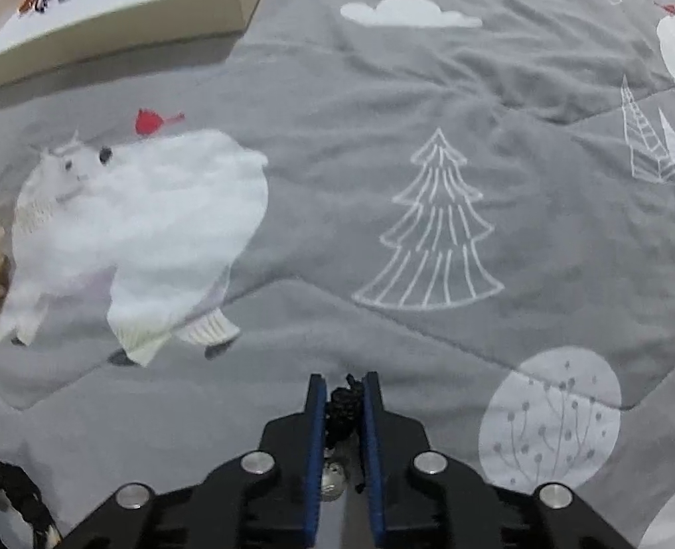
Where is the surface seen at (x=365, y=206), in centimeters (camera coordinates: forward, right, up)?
(15.7, 1.1, 2.7)

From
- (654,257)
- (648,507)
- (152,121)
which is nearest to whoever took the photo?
(648,507)

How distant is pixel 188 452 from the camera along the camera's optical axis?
12.9 centimetres

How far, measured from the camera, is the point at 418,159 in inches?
6.45

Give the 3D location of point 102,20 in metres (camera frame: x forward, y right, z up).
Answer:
(0.182, -0.142, 0.154)

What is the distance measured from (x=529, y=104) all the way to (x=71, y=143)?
0.797 ft

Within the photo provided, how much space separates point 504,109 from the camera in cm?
17.2

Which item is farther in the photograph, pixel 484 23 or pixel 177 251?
pixel 484 23

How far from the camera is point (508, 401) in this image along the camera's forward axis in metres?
0.128

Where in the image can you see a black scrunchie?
(2,513)

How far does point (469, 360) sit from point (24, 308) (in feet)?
0.642

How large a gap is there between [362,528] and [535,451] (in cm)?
6.5

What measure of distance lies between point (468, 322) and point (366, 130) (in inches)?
3.64

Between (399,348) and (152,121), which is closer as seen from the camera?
(399,348)

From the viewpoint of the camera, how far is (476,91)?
0.177 m

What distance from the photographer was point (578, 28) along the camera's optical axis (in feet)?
0.637

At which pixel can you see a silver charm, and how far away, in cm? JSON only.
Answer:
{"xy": [333, 480], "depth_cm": 12.1}

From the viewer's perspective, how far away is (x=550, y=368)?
0.429ft

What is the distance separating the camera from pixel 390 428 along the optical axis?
3.40 inches
